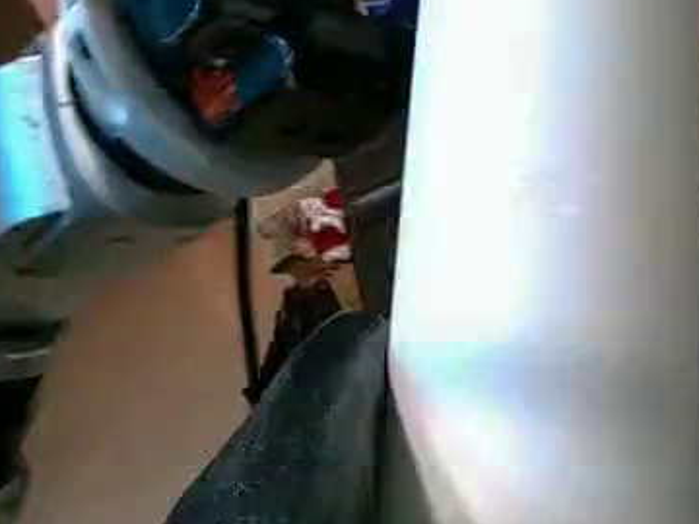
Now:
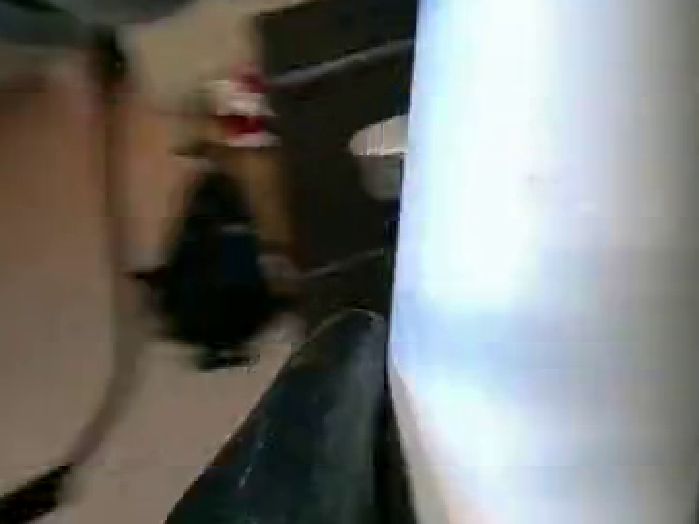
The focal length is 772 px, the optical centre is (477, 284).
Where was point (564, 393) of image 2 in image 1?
moved
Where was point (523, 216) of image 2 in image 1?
moved
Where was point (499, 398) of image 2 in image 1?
moved
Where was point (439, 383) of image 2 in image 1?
moved
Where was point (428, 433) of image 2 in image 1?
moved
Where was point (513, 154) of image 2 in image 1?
moved
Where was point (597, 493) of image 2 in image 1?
moved
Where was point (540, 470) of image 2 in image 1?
moved
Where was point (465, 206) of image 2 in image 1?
moved
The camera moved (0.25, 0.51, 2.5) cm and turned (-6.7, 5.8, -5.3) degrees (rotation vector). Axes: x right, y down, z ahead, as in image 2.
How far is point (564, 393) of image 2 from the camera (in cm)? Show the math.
Match in image 1: it moved, so can't triangulate
Estimated depth ~ 8.2 cm
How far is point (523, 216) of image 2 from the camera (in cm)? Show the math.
Match in image 1: it moved, so can't triangulate
Estimated depth ~ 8.6 cm
